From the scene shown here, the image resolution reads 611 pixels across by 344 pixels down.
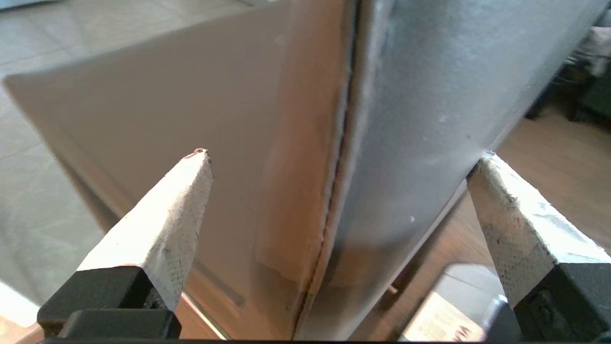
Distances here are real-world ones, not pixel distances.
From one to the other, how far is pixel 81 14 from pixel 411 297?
213.3 cm

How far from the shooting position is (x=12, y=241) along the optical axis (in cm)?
79.5

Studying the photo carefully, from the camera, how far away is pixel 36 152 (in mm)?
1017

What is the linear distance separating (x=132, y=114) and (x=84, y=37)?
172.0cm

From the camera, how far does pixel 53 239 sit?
2.646 ft

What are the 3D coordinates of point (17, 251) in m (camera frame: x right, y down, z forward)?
(-0.706, 0.195, 0.777)

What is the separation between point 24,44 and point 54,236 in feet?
3.98

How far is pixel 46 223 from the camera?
83.9 cm

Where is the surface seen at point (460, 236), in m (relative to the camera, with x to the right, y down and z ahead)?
(0.463, 0.193, 0.937)

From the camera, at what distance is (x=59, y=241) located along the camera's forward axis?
80.4cm

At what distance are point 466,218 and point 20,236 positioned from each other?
1.24m

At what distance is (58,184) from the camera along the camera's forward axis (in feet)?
3.06

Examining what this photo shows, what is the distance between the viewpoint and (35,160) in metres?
0.99

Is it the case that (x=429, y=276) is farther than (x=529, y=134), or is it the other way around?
(x=529, y=134)

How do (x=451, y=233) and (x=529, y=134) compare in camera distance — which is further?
(x=529, y=134)

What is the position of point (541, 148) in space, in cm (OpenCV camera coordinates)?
(96.7, -9.5, 128.6)

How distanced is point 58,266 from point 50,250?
5.8 centimetres

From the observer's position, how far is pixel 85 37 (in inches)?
63.60

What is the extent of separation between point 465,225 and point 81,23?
6.759 ft

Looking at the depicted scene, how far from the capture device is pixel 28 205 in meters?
0.87
